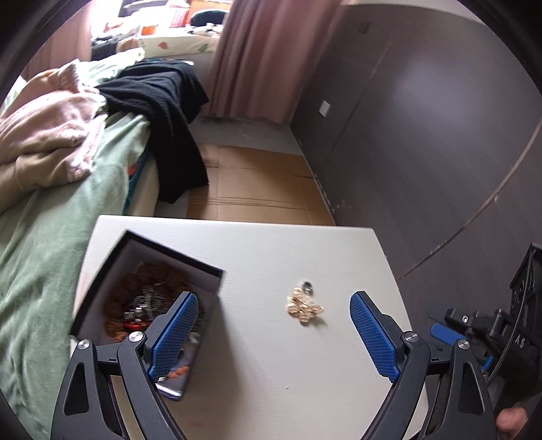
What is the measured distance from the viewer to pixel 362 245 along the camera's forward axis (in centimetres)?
31.0

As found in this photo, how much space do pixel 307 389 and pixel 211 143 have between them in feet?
4.13

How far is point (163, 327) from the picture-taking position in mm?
74

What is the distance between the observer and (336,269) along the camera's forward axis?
0.889 feet

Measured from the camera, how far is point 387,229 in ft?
2.24

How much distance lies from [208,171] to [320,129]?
27.13 inches

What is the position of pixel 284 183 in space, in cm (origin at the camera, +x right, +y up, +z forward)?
(6.1, 26.7, 106.4)

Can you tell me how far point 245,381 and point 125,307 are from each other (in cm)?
13.0

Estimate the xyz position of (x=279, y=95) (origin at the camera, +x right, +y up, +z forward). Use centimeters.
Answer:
(4.8, 97.6, 122.3)

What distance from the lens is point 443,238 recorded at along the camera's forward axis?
459 millimetres

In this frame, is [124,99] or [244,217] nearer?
[124,99]

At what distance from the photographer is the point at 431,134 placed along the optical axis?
18.35 inches

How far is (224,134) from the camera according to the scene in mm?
1214

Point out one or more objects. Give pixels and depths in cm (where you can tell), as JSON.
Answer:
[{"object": "black box", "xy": [102, 291], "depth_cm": 13.1}, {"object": "white tabletop", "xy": [271, 372], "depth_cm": 17.4}, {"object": "small silver ring", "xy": [308, 287]}]

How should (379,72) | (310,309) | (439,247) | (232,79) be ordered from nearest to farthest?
(310,309) → (439,247) → (379,72) → (232,79)

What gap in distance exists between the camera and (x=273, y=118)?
1.39 m

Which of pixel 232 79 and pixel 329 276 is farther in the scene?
pixel 232 79

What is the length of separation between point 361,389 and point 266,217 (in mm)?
768
